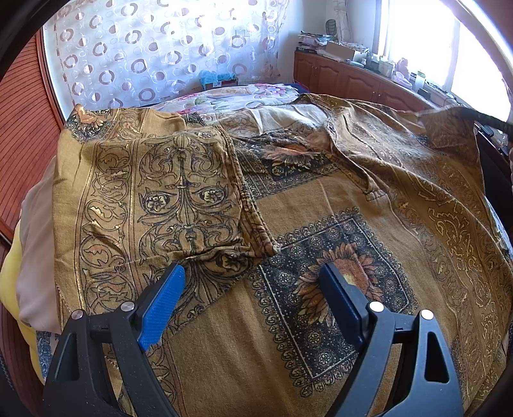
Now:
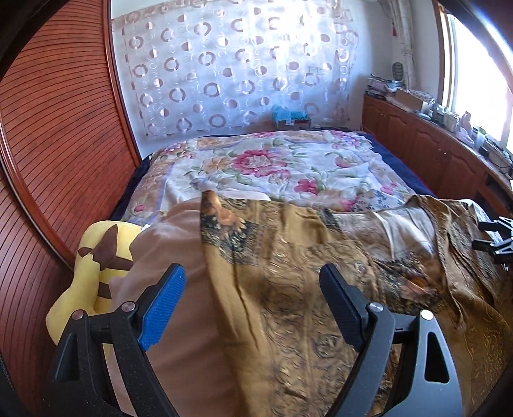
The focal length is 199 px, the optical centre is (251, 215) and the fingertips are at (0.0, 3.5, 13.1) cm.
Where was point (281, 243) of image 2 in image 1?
[132, 132]
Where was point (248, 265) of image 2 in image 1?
[91, 141]
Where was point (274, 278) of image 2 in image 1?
[106, 143]
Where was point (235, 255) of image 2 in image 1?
[86, 139]
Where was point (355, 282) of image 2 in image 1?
[191, 142]
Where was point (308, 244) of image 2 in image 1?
[160, 132]
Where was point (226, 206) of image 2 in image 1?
[91, 114]
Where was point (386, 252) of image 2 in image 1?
[252, 131]
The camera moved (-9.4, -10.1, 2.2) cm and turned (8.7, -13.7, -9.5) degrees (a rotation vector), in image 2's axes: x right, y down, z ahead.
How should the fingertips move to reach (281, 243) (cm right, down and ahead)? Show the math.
Match in image 1: (132, 132)
Lens distortion: too large to triangulate
Estimated depth ≈ 17.5 cm
Right of the camera = (x - centre x) * depth / focal length = (281 - 251) * 17.5 / 199 = 2.6 cm
Down from the camera = (y - centre y) * depth / focal length = (243 - 215) * 17.5 / 199 = 2.5 cm
From the fingertips = (right, down, depth) - fingertips = (2.6, 2.5, 17.5) - (0.0, 3.5, 13.1) = (2.6, -1.0, 4.4) cm
Would closing now pinch that exact spot? no
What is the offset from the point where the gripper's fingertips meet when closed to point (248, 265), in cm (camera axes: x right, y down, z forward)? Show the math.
Match in image 1: (91, 141)
Lens distortion: too large to triangulate
Estimated depth ≈ 14.3 cm
Right of the camera = (x - centre x) * depth / focal length = (248 - 251) * 14.3 / 199 = -0.2 cm
Down from the camera = (y - centre y) * depth / focal length = (265 - 215) * 14.3 / 199 = 3.6 cm
From the fingertips = (right, down, depth) - fingertips = (-0.2, 3.6, 14.3) - (0.0, 3.5, 13.1) = (-0.2, 0.1, 1.2) cm
Would closing now pinch that exact spot? maybe
